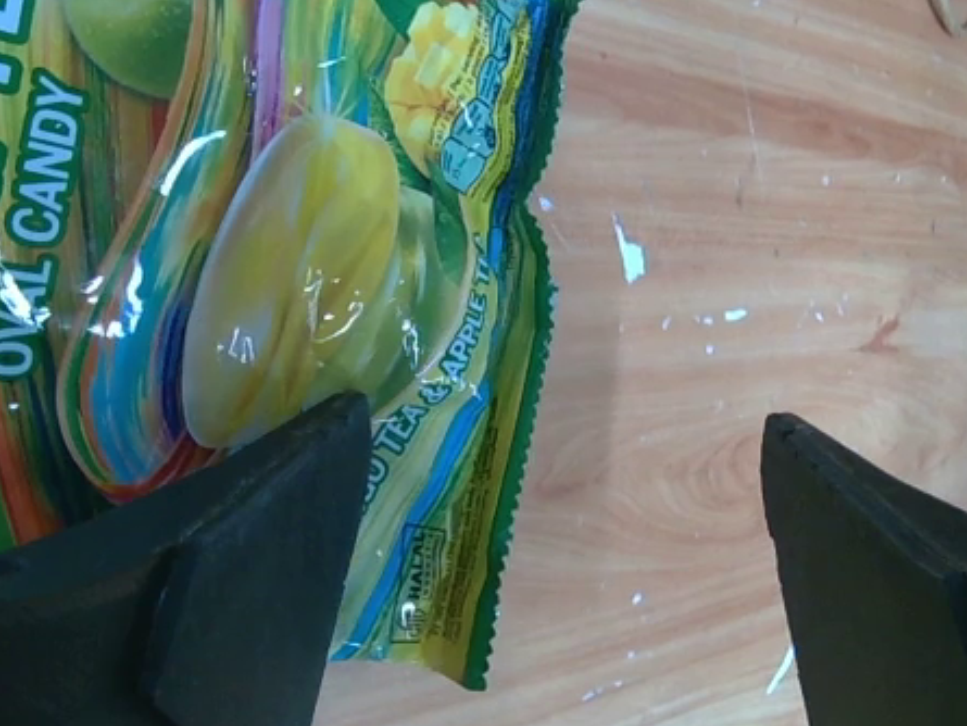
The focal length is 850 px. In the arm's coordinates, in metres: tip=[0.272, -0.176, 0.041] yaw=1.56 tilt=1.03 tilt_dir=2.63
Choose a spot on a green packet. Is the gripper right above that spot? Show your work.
Green packet: pixel (198, 146)
Where the gripper would land: (527, 417)
Error right in the picture ≈ -0.060 m
Error up in the picture ≈ 0.041 m
Picture right, in the arm's axes = (cos(yaw), sin(yaw)) = (cos(1.56), sin(1.56)) = (0.011, 1.000)
Picture up, in the arm's axes = (-sin(yaw), cos(yaw)) = (-1.000, 0.011)
Move = error right * picture right + error up * picture up = -0.060 * (0.011, 1.000) + 0.041 * (-1.000, 0.011) = (-0.042, -0.060) m
Target = tip + move = (0.272, -0.176) + (-0.042, -0.060) = (0.230, -0.236) m
Distance to move = sqrt((-0.042)^2 + (-0.060)^2) = 0.073 m
Lined up (within 0.02 m)? 0.073 >= 0.02, so no
